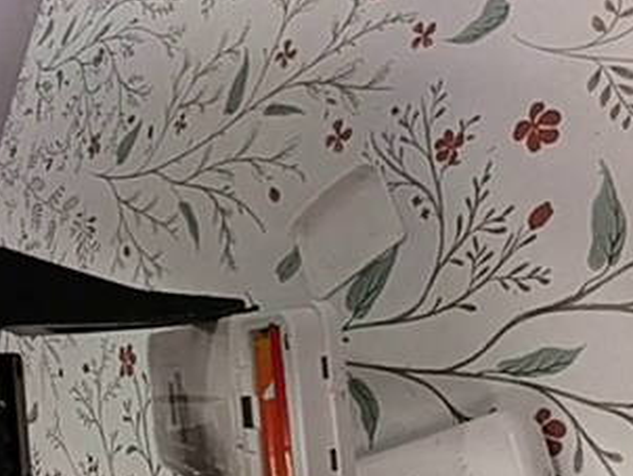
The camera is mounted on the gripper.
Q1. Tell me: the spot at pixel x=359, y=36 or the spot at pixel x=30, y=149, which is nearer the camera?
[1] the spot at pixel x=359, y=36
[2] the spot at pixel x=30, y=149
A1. [1]

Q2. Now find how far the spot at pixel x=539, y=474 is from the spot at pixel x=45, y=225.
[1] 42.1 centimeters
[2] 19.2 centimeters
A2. [1]

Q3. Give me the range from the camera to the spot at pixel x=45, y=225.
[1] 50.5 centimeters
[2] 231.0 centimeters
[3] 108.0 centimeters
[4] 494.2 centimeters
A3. [1]

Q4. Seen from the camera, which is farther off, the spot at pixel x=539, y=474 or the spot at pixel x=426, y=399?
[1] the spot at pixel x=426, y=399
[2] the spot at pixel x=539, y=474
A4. [1]

